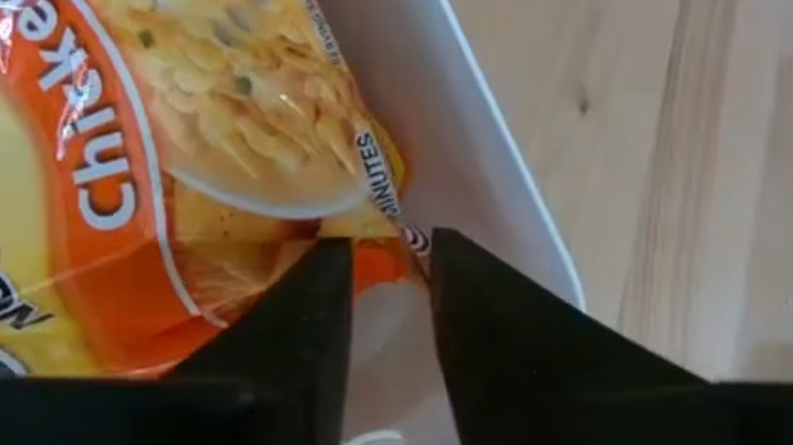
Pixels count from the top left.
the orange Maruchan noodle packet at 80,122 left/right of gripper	left
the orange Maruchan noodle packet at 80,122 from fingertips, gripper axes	left by 2.2 inches, up by 0.8 inches, forward by 0.4 inches
